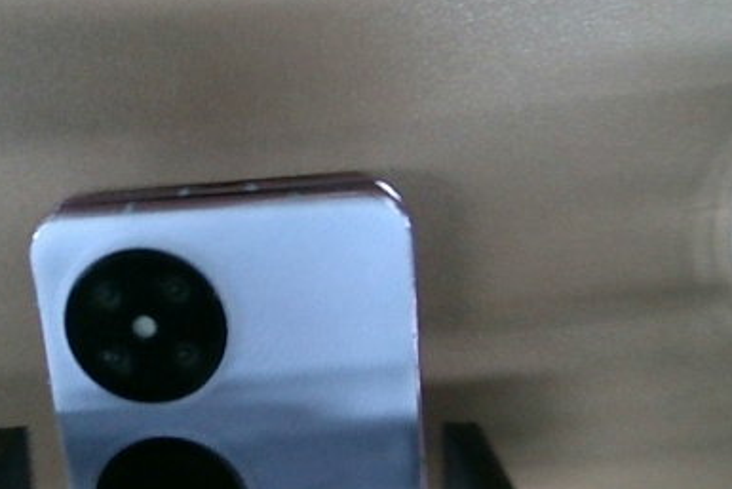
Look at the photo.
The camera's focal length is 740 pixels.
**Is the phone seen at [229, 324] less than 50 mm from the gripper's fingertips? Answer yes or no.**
Yes.

